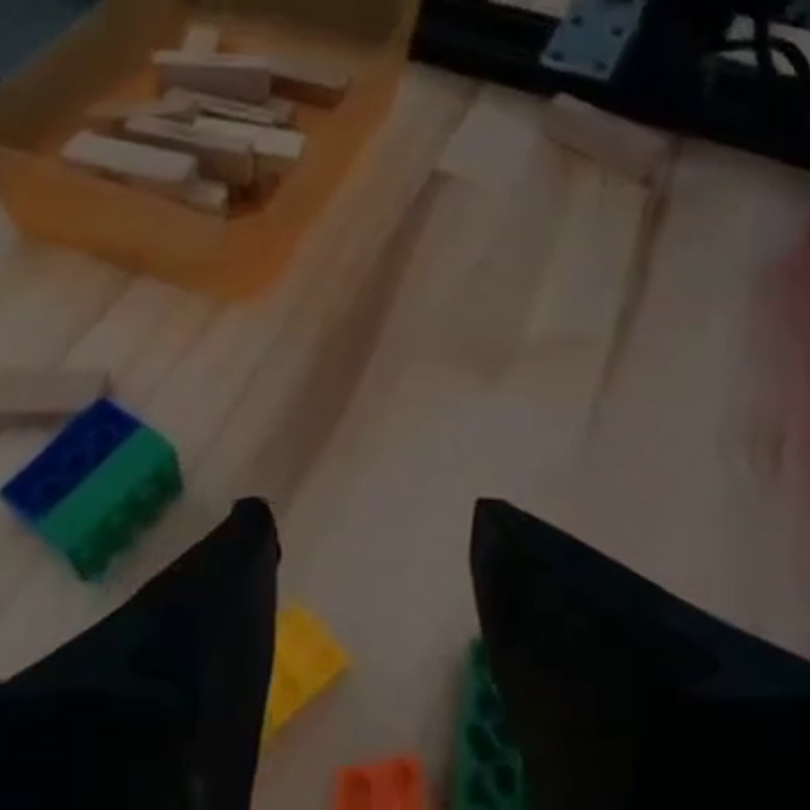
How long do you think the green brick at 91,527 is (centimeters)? Around 6 centimeters long.
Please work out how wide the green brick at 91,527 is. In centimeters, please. 3 centimeters
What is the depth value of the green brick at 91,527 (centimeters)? I'd estimate 29 centimeters.
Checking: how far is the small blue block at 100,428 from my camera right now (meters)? Around 0.33 meters.
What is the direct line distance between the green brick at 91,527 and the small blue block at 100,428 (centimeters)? Just about 5 centimeters.
